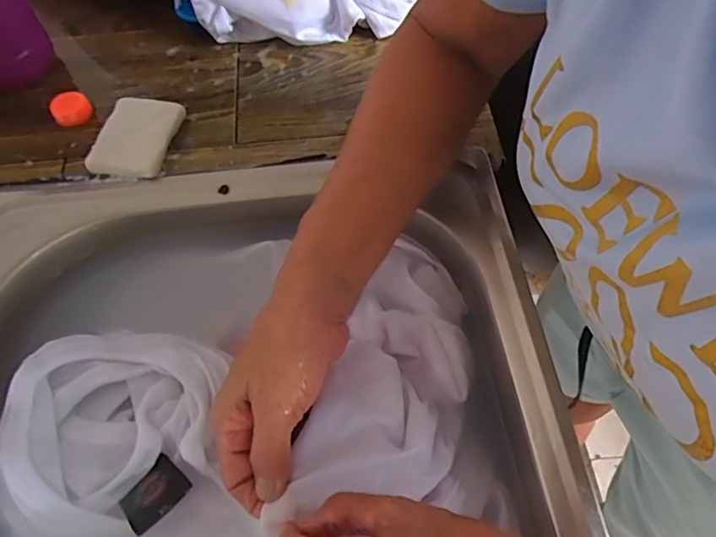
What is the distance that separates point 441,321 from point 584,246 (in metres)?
0.15

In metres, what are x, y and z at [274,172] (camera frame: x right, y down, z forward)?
(-0.065, -0.075, 0.411)

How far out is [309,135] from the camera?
440mm

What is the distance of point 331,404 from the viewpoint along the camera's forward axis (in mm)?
305

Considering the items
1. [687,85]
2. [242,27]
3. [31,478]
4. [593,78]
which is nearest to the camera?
[687,85]

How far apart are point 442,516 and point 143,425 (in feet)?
0.63

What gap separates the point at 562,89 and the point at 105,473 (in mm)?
334

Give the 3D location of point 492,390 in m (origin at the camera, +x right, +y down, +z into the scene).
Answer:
(0.097, 0.088, 0.378)

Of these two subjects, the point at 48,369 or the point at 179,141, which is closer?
the point at 48,369

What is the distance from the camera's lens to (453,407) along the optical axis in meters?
0.35

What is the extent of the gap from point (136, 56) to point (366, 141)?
0.31 meters

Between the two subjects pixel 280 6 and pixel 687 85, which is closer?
pixel 687 85

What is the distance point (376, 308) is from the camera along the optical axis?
0.38 metres

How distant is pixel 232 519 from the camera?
31.1 cm

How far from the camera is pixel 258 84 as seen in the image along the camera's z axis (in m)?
0.48

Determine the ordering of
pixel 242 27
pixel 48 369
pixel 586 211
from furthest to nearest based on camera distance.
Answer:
pixel 242 27, pixel 48 369, pixel 586 211

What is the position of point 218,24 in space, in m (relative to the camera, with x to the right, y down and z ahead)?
(-0.129, -0.225, 0.483)

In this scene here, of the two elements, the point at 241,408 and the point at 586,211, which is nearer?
the point at 586,211

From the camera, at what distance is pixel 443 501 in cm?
30.3

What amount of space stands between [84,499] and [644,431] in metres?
0.45

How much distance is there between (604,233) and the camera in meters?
0.22

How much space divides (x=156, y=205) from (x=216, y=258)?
0.06 m

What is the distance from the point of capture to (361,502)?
26.7 centimetres
